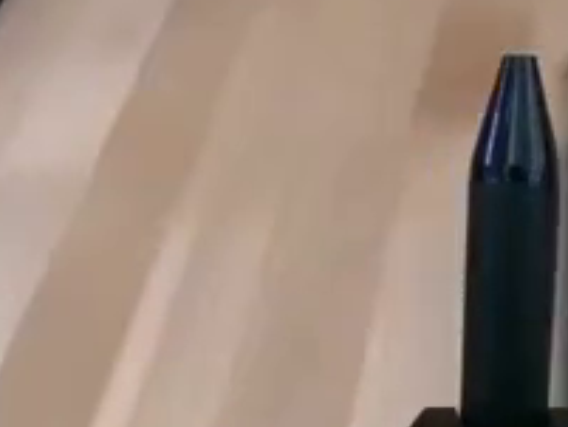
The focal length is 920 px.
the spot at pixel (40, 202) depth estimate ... 42.3 centimetres
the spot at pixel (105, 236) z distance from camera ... 40.1 centimetres
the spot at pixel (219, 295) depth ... 36.6 centimetres
